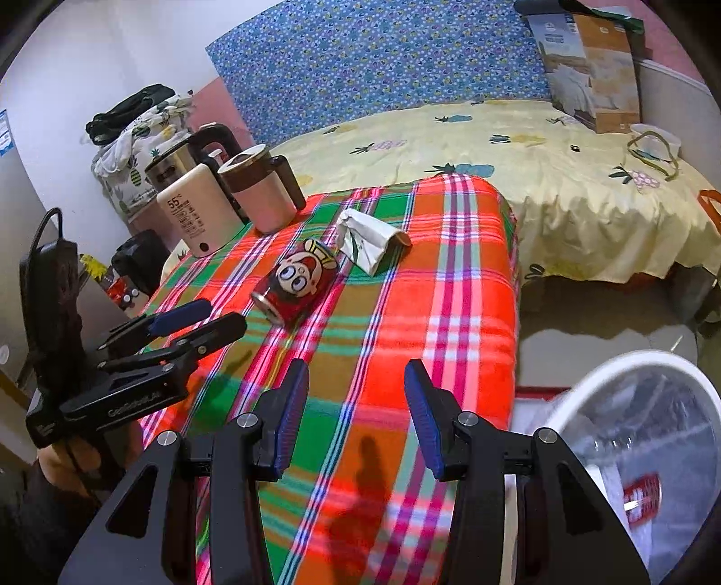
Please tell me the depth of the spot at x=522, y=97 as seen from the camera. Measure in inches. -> Roughly 33.5 inches
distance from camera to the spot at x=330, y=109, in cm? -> Roughly 114.6 centimetres
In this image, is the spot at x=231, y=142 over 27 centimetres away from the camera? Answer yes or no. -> Yes
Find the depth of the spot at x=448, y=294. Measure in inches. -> Roughly 9.0 inches
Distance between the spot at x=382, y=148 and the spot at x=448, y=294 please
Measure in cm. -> Roughly 74.5 centimetres
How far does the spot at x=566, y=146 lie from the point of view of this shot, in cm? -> Roughly 50.3 centimetres
